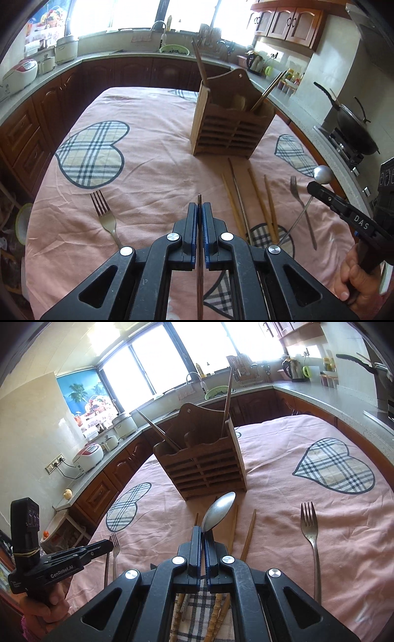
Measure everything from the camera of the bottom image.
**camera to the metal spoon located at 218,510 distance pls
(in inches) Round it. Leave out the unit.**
4

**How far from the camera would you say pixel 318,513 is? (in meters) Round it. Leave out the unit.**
0.18

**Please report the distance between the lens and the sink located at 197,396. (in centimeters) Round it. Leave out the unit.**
165

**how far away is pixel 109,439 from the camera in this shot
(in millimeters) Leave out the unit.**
1332

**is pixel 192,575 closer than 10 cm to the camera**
yep

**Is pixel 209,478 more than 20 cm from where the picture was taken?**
yep

